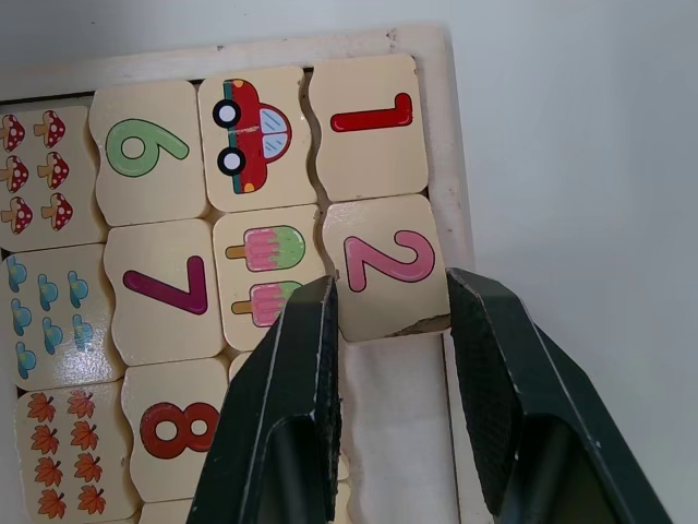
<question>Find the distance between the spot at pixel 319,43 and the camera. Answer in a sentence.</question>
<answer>As far as I can tell, the spot at pixel 319,43 is 4.5 in from the camera.</answer>
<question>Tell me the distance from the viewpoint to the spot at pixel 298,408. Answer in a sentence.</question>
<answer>The spot at pixel 298,408 sits 2.4 in from the camera.</answer>
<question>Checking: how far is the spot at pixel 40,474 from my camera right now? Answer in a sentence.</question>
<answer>The spot at pixel 40,474 is at a depth of 4.4 in.</answer>
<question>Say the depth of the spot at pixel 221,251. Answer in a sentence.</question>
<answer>The distance between the camera and the spot at pixel 221,251 comes out to 4.4 in.</answer>
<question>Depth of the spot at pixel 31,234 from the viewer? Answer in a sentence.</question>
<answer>The depth of the spot at pixel 31,234 is 4.4 in.</answer>
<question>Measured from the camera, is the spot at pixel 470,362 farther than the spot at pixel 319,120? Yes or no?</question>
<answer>No.</answer>
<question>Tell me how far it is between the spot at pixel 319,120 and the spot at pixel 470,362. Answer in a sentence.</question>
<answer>The real-world distance between the spot at pixel 319,120 and the spot at pixel 470,362 is approximately 2.7 in.</answer>
